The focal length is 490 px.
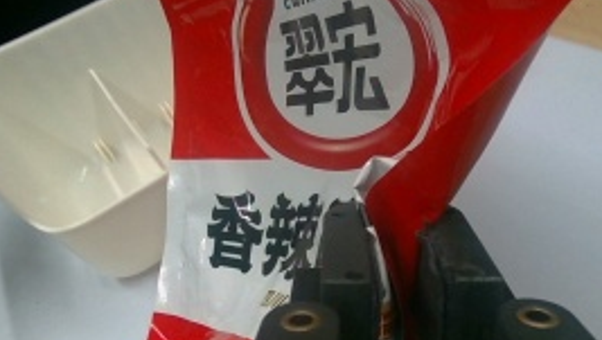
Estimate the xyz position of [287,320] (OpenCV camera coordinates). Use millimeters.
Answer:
(-2, 21, 68)

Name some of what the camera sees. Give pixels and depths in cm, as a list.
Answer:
- red snack pouch [366,82]: 13.4 cm

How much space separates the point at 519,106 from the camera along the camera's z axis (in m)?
0.270

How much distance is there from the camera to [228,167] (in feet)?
0.558

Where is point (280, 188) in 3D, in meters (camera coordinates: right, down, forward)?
(-0.006, 0.006, 0.157)

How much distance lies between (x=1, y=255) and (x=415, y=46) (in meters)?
0.294

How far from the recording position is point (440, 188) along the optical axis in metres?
0.091

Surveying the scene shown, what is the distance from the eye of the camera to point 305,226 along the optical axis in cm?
14.7

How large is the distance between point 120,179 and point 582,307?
27.4cm

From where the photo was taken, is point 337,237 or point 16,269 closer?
point 337,237

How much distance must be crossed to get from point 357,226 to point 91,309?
20.6 cm

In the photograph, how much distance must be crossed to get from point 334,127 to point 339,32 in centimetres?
2.6

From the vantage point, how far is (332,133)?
0.474ft

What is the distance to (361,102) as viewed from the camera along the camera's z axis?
0.447 feet

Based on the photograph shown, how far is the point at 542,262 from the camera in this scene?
19.3 centimetres

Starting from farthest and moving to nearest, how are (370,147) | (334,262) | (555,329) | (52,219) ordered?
(52,219) > (370,147) > (334,262) > (555,329)

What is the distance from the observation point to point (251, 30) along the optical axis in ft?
0.520

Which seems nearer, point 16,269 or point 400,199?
point 400,199
